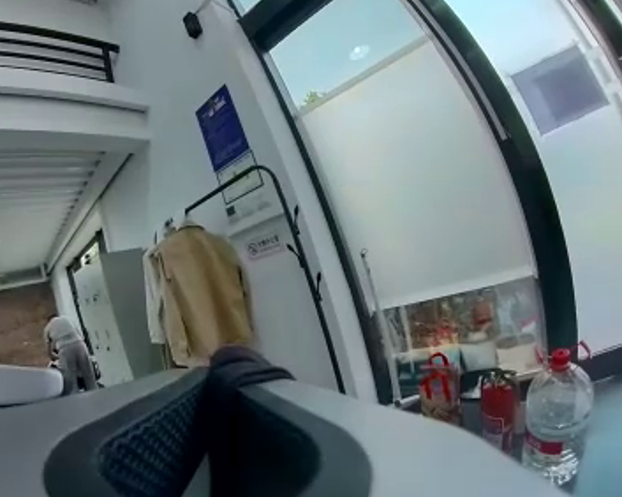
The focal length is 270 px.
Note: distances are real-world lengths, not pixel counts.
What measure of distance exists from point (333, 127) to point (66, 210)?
364.9 cm

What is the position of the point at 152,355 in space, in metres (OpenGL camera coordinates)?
(-1.242, -0.908, -1.834)

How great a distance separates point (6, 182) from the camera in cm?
145.6

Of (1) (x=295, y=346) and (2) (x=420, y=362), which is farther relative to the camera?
(2) (x=420, y=362)

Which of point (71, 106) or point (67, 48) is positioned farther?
point (67, 48)

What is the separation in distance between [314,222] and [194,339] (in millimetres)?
867

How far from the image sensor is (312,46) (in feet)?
4.95

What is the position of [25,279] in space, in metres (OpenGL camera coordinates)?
(-6.109, -0.787, -3.654)

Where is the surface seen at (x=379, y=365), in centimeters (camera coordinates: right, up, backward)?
(42.4, -67.6, -156.1)

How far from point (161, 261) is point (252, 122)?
910mm

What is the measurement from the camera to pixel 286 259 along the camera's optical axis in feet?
4.75

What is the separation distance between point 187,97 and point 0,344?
6534 millimetres

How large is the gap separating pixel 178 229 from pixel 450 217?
4.715 ft

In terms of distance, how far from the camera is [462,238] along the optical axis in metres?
1.36

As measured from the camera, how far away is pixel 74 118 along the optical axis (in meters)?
1.27

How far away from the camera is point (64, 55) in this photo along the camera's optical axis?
4.476ft

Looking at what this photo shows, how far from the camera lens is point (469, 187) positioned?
51.41 inches

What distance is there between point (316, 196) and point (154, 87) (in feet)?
5.37

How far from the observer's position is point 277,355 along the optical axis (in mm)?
1558

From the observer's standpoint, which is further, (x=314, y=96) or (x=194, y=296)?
(x=314, y=96)

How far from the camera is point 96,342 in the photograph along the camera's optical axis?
1.91m

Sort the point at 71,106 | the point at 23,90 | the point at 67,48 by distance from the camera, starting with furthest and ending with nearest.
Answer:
the point at 67,48 → the point at 71,106 → the point at 23,90

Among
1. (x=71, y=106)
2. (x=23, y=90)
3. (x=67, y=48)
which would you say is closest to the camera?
(x=23, y=90)
